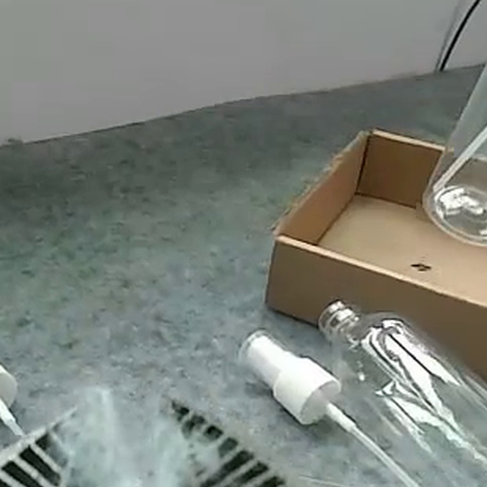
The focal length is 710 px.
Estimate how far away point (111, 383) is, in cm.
30.6
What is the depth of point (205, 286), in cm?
36.7
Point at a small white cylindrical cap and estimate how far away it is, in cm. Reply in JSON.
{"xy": [301, 383], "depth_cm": 28.4}
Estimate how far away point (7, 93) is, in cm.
47.4
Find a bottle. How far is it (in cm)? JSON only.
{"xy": [442, 423], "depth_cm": 29.3}
